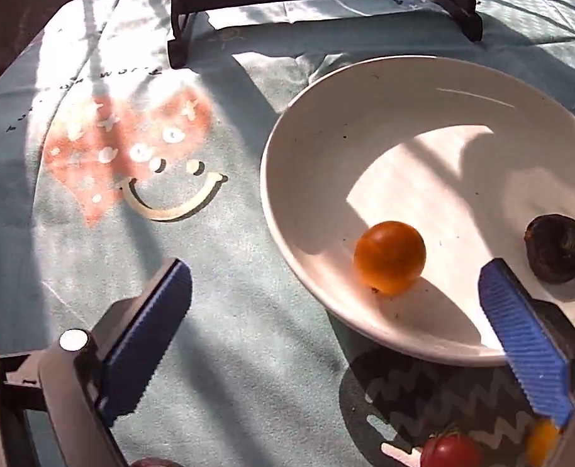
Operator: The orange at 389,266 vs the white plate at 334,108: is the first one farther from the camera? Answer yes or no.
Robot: No.
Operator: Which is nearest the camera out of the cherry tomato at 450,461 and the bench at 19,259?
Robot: cherry tomato
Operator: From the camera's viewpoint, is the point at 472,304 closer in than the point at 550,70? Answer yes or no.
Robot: Yes.
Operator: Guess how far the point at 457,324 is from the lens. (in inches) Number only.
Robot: 7.7
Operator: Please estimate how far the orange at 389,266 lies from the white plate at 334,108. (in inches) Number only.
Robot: 5.8
